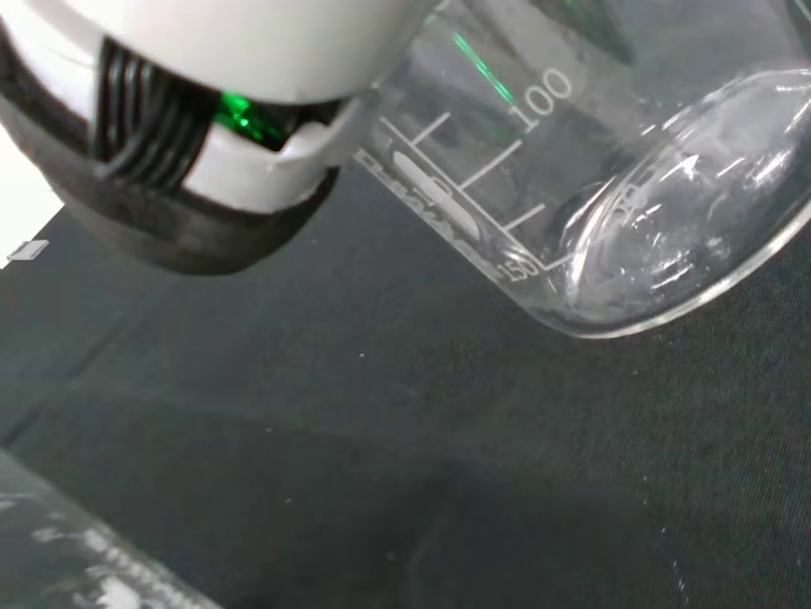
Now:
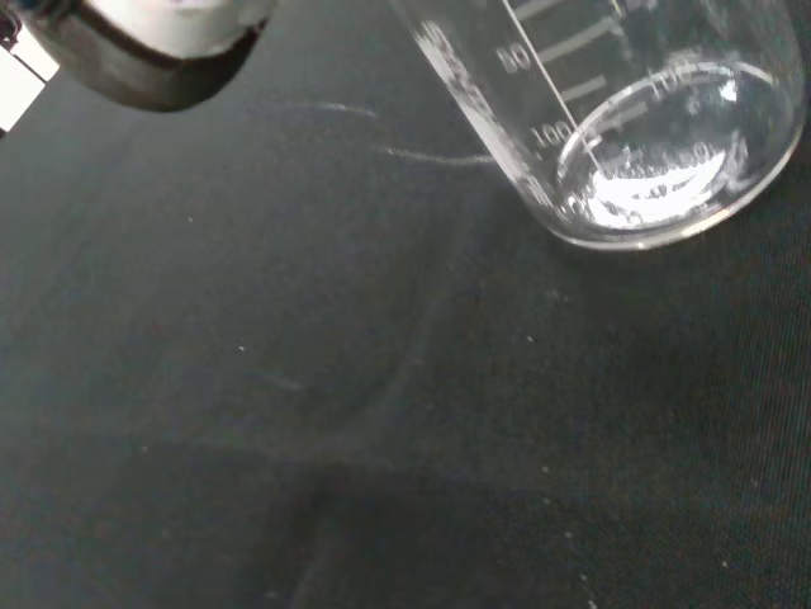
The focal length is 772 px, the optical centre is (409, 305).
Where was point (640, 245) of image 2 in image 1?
moved
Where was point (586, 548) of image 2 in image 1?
[677, 541]
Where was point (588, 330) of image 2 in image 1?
[686, 371]
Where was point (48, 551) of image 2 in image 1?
[175, 507]
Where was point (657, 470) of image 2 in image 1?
[742, 485]
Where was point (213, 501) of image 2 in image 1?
[336, 478]
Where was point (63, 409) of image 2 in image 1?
[188, 390]
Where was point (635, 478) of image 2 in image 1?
[723, 491]
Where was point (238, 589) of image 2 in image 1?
[361, 550]
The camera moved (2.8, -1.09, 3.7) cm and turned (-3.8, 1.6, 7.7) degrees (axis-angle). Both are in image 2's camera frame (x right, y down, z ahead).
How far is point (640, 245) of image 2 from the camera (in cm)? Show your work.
In image 1: it moved, so can't triangulate
Depth by eye ≈ 16.7 cm
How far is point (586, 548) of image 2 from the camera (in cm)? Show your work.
In image 1: (677, 541)
Lens distortion: small
Without the rotation = (677, 541) rotated by (3.8, -1.6, -7.7) degrees = (674, 449)
Disparity in y = 449 − 548 = -99 px
Pixels from centre = 449 − 305 = 144 px
Depth = (focal length × move down − pixels from centre × move ahead) / disparity = (772 × (-1.09) − 144 × 3.7) / (-99) = (-841.48 − 532.8) / (-99) = -1374.28 / (-99) = 13.9 cm
